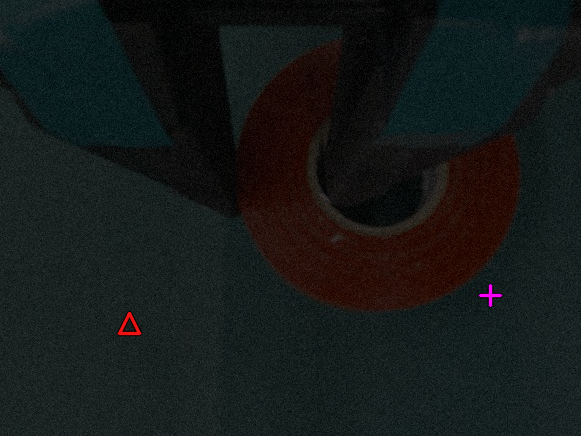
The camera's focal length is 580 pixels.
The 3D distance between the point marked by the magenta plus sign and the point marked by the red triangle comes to 10.6 cm.
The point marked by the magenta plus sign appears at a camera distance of 16.4 cm.
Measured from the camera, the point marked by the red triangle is 17.3 cm away.
